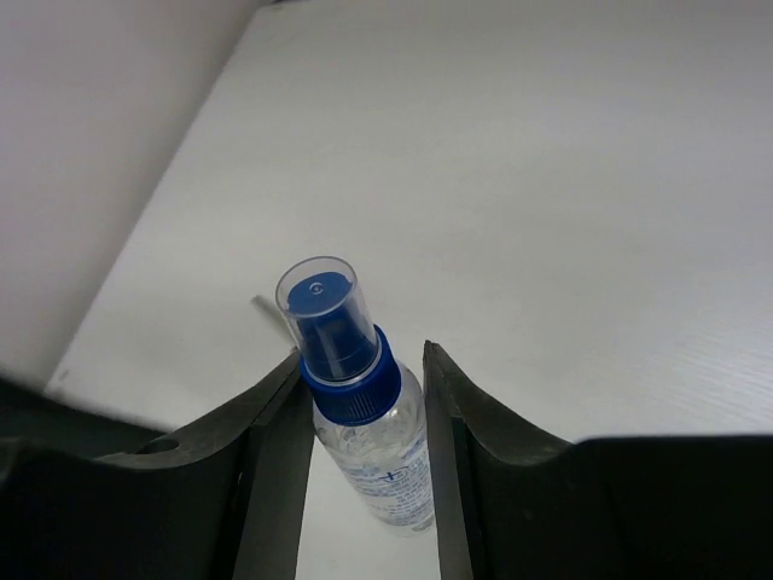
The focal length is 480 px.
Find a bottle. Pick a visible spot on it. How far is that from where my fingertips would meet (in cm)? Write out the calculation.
Where the fingertips would meet: at (372, 355), depth ≈ 14.9 cm
Bottle: at (368, 401), depth ≈ 12.0 cm
Ahead = object depth − fingertip depth = 12.0 − 14.9 = -2.9 cm
Right of the fingertips ≈ 0.0 cm
Down from the fingertips ≈ 0.8 cm
Distance = √(ahead² + right² + down²) = √((-2.9)² + 0.0² + 0.8²) = 3.0 cm
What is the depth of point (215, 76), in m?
0.796
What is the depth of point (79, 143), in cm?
67.4
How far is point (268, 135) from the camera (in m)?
0.625
